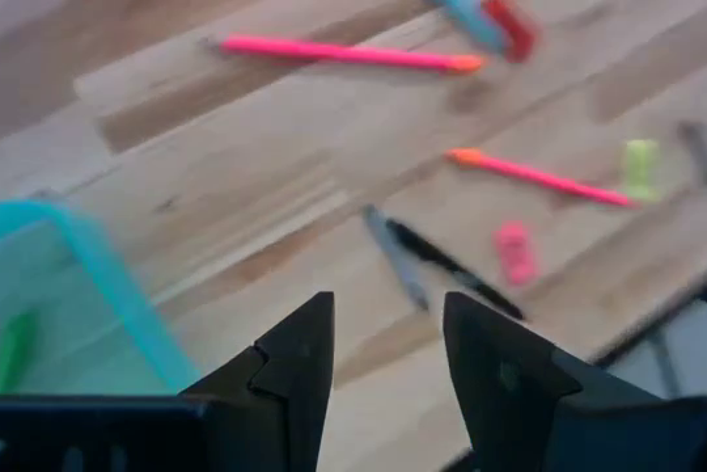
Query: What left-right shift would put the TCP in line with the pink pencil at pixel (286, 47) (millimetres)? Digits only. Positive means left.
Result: 54
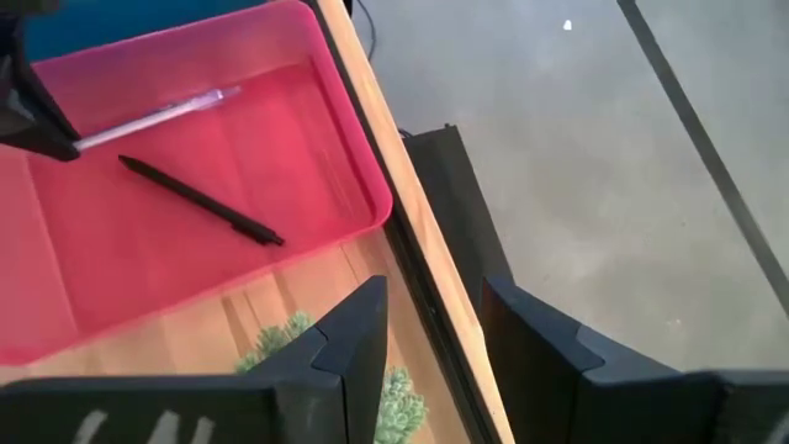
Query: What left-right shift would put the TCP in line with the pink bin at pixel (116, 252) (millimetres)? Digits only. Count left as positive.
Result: 235
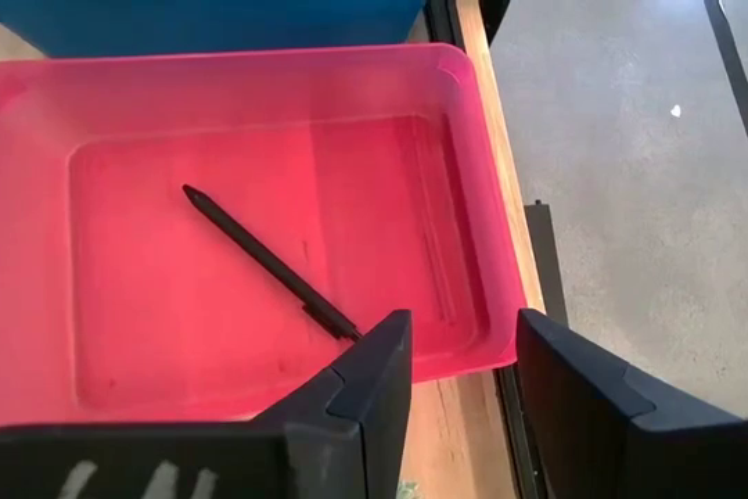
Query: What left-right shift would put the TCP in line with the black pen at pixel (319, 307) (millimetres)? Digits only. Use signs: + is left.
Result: 78
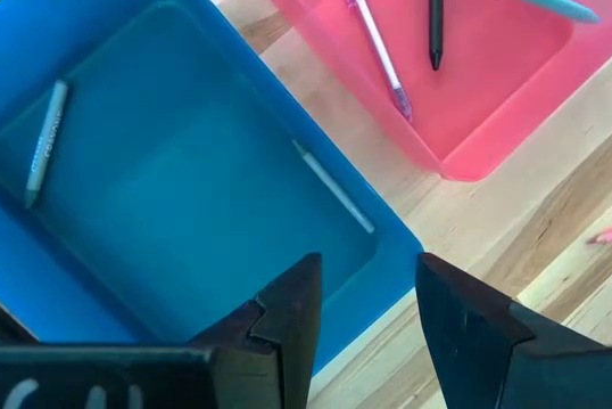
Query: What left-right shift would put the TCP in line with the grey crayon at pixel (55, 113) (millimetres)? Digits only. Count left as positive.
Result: 202
